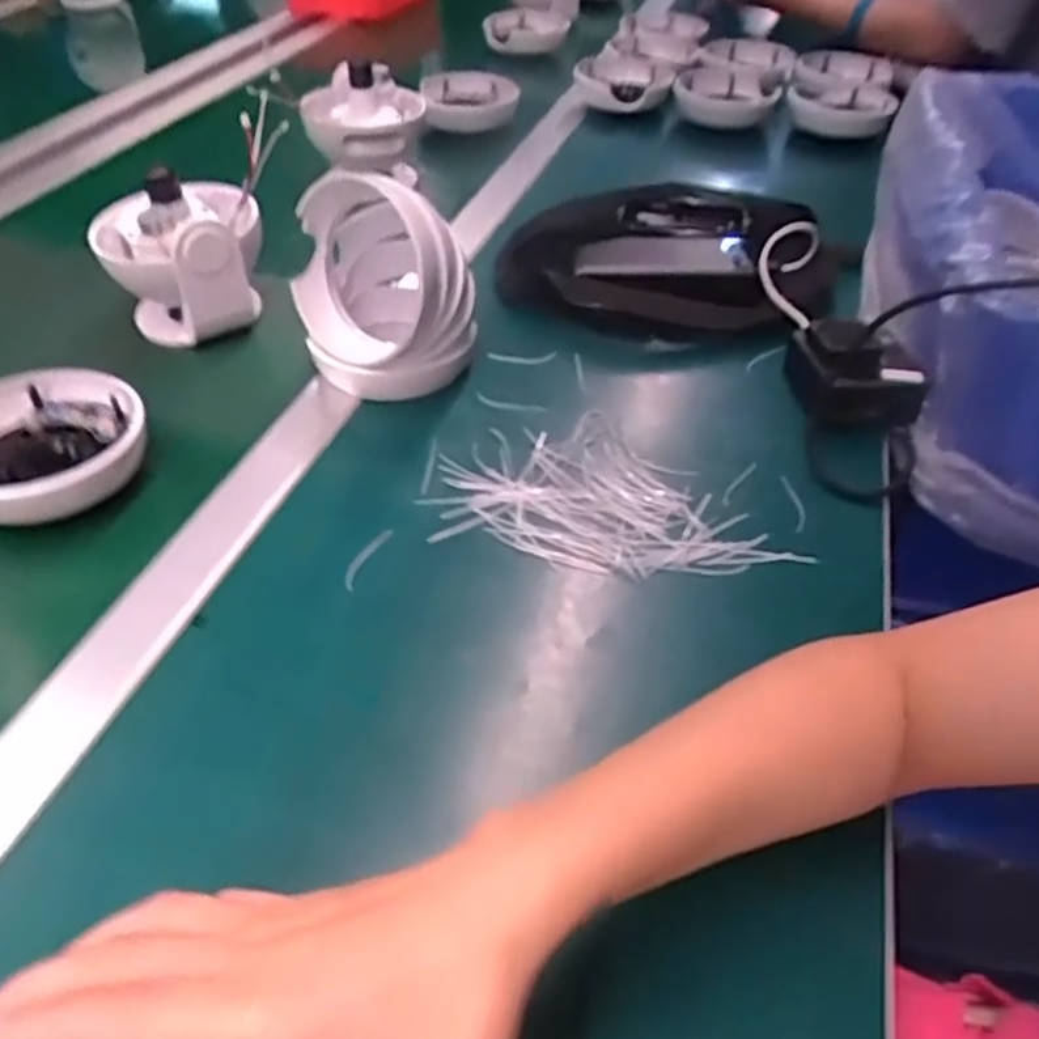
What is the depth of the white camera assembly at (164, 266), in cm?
63.6
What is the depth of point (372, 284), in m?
0.528
